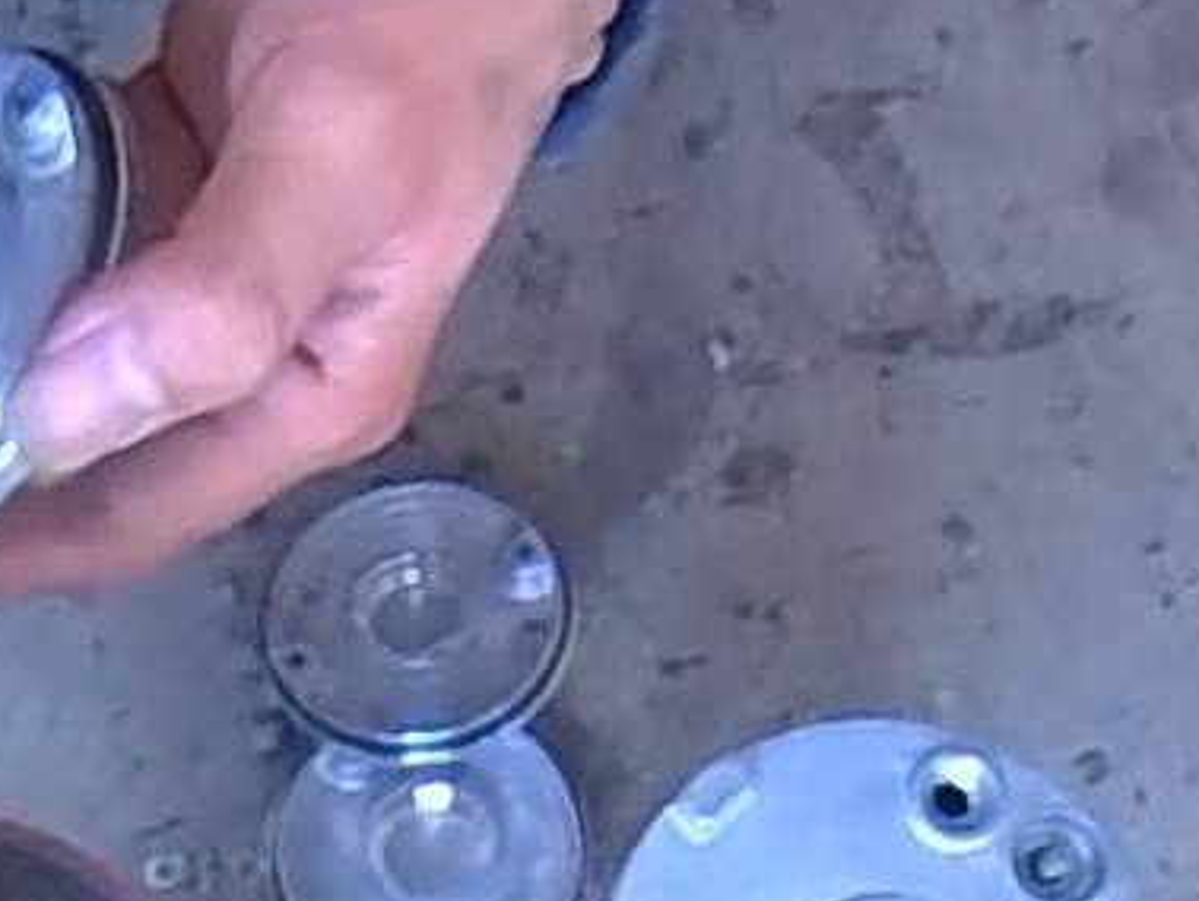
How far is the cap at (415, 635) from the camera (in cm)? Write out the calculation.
Edge pixels: (259, 619), (573, 619)
True size ~ 7.7 cm
Apparent size = 573 - 259 = 314 px
Focal length ~ 2140 px
Distance = focal length * true size / apparent size = 2140 * 7.7 / 314 = 52.5 cm
